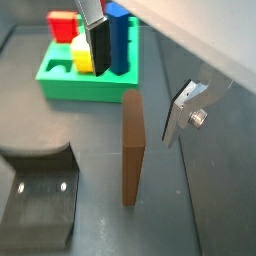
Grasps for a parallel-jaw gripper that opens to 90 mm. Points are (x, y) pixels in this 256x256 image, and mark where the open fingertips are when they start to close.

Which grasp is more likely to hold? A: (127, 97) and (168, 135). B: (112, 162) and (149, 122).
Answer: B

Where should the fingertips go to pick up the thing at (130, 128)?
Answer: [[113, 135], [149, 135]]

